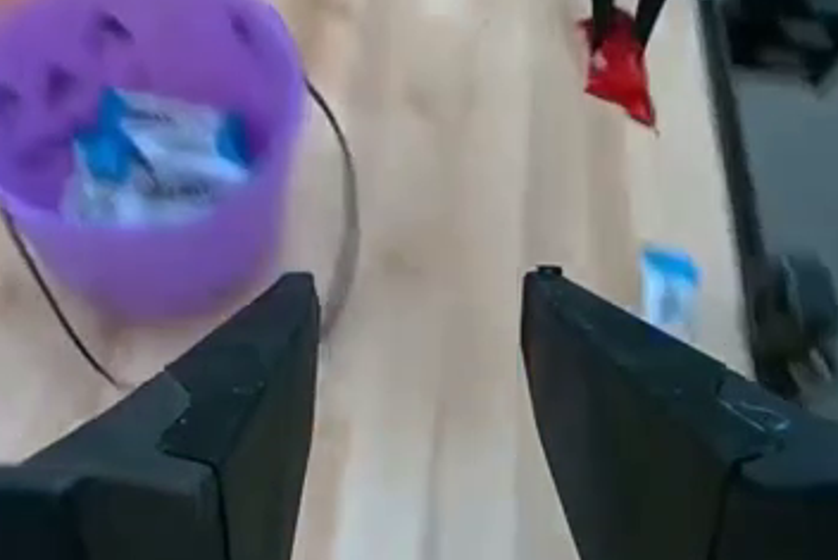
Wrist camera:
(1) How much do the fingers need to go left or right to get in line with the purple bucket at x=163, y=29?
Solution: 12.5 centimeters left to line up with the purple bucket.
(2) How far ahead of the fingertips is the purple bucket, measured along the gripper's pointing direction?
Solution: 36.6 centimeters more.
